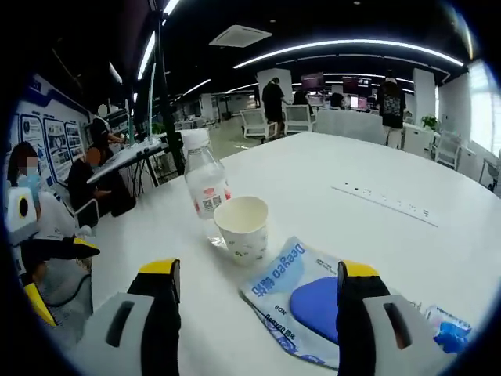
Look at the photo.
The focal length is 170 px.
Before I do anything, I need to know how wide the paper cup at (240,217) is. (in m) Just about 0.051 meters.
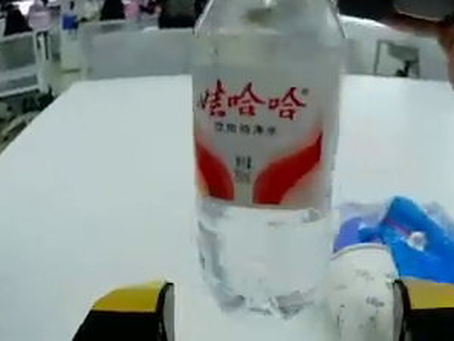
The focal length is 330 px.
Before I do anything, I need to know how wide the red-and-white label at (263,124) is. (in m) Just about 0.047 meters.
